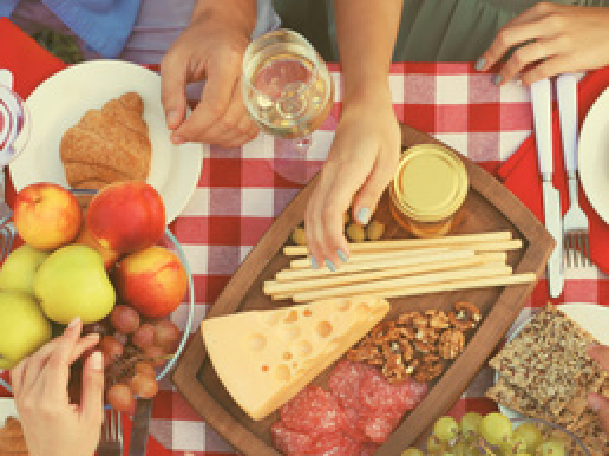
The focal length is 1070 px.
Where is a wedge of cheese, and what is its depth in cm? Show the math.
Pixel: (284, 348)
Opposite edges: (218, 374), (388, 305)
Span in the image = √((388 − 218)² + (374 − 305)²) = 183 px
Real span ≈ 18.2 cm
Depth = focal length × real span / span in the image = 1070 × 18.2 / 183 = 106.4 cm
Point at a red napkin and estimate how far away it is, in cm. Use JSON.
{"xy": [603, 237], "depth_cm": 109.3}
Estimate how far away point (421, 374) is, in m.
1.060
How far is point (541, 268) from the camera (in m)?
1.080
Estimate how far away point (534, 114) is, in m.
1.106
